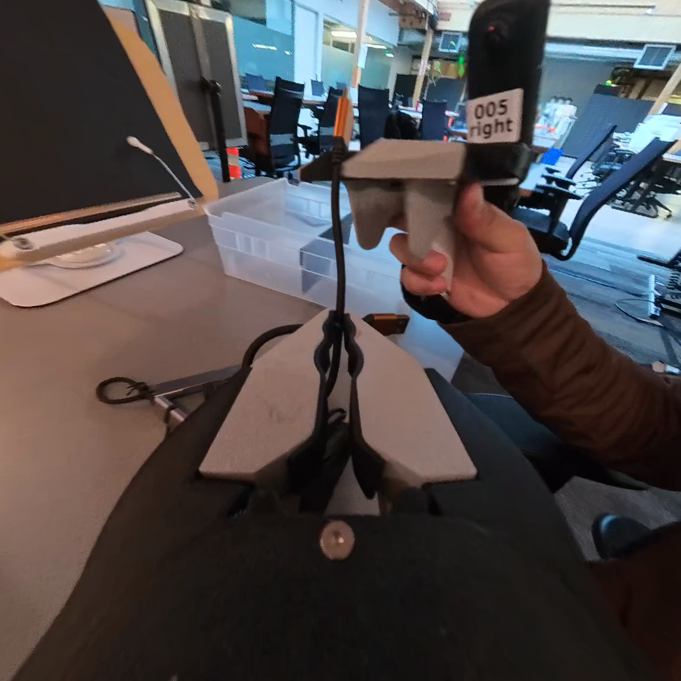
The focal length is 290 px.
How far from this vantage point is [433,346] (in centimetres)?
37.1

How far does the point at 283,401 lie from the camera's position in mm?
82

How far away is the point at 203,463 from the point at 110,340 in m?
0.336

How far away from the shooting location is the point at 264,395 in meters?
0.084

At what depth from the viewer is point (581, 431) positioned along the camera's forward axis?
0.291m

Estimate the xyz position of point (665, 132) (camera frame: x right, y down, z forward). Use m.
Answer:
(5.382, -3.448, 4.736)

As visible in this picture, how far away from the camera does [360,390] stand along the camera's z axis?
86 millimetres

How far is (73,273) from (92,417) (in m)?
0.267

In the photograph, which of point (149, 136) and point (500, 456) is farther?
point (149, 136)

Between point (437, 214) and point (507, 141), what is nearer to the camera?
point (437, 214)

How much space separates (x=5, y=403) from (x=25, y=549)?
0.139m

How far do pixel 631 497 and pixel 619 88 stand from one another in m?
7.263

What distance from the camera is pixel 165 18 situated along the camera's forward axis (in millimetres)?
680

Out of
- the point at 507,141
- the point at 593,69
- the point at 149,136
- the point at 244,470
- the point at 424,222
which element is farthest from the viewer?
the point at 593,69

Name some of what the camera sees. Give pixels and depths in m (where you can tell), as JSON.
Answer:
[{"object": "black usb cable", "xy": [341, 258]}, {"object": "grey hub", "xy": [195, 381], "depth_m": 0.285}, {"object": "clear plastic bin", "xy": [265, 236]}]

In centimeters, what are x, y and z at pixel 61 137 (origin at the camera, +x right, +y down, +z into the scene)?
(-30.0, -21.8, 30.7)

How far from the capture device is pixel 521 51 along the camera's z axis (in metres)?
0.175

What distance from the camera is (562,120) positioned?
4.810m
